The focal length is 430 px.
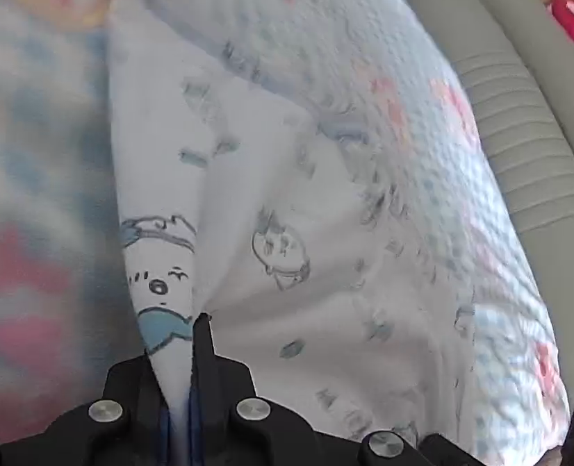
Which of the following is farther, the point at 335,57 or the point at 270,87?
the point at 335,57

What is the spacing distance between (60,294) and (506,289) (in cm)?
68.1

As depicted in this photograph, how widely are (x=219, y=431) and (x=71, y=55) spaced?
0.451ft

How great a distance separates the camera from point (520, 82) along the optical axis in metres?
1.021

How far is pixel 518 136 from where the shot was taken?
3.148 ft

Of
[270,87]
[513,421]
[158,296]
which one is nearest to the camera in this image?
[158,296]

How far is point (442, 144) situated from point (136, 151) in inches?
26.19

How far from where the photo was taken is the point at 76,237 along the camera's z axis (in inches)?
4.32

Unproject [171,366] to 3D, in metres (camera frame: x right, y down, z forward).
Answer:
(-0.025, 0.031, 0.092)

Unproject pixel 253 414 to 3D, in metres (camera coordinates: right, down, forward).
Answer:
(-0.005, 0.035, 0.077)

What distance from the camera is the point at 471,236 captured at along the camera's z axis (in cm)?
62.9

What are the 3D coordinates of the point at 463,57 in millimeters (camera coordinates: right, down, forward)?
(541, -484, 1100)

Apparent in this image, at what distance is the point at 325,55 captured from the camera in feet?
1.398

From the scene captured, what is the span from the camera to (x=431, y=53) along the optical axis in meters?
0.853

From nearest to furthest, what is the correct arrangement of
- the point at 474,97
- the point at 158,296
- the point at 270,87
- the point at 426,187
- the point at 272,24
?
the point at 158,296, the point at 270,87, the point at 272,24, the point at 426,187, the point at 474,97

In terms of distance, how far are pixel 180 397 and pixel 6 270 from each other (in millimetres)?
52

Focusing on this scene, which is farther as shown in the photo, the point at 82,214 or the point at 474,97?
the point at 474,97

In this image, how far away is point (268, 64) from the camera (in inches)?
11.42

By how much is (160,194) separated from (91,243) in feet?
0.090

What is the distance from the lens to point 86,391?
3.78 inches

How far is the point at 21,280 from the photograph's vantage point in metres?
0.090

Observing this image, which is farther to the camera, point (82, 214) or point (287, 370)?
point (287, 370)

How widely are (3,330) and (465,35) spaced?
53.79 inches
